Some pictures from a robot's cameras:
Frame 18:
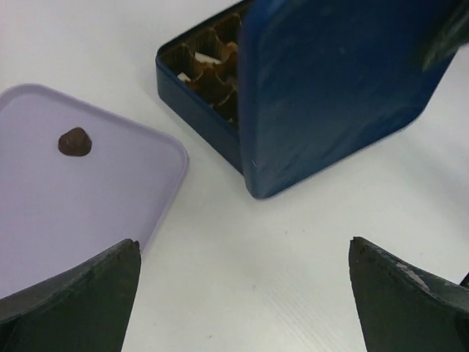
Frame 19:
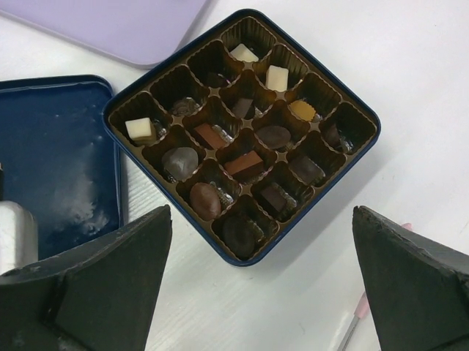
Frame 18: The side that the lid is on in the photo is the right.
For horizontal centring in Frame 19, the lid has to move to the right.
